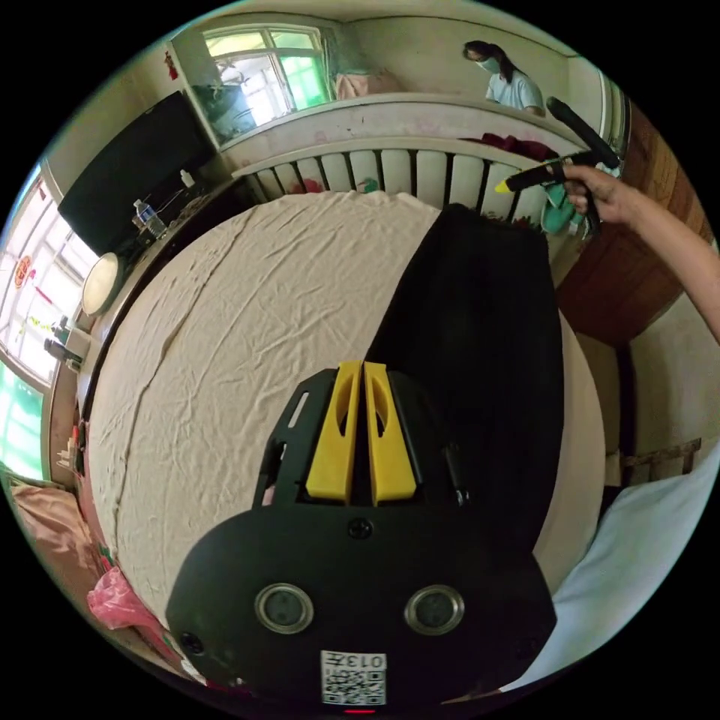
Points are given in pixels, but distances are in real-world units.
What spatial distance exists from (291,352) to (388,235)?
0.31 meters

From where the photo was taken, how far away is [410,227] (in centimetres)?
39.5

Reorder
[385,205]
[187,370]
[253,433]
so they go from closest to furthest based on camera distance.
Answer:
1. [253,433]
2. [187,370]
3. [385,205]

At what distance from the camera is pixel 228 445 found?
278mm

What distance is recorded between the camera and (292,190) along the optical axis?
90.1 centimetres

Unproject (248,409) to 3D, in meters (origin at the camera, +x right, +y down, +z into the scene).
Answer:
(-0.176, 0.067, 0.295)

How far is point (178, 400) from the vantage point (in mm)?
326

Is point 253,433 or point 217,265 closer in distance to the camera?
point 253,433

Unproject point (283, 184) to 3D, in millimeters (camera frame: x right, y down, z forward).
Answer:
(-439, -1021, 870)

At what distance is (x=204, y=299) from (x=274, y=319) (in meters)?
0.26

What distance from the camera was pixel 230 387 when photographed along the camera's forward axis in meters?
0.32

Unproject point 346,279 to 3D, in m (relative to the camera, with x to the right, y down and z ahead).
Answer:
(-0.029, -0.157, 0.360)

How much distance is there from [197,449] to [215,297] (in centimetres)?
34.0

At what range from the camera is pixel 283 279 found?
38.9cm

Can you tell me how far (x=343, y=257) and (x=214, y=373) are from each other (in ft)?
1.09

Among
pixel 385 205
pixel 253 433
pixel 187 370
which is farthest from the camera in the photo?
pixel 385 205

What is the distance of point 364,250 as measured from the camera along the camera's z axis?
0.38 m

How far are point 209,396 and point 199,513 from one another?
0.691ft

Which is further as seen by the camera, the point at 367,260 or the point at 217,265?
the point at 217,265

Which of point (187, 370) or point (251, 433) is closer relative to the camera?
point (251, 433)

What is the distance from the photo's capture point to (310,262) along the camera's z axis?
394mm

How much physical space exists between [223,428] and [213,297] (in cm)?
32.3

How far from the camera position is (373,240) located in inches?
15.45
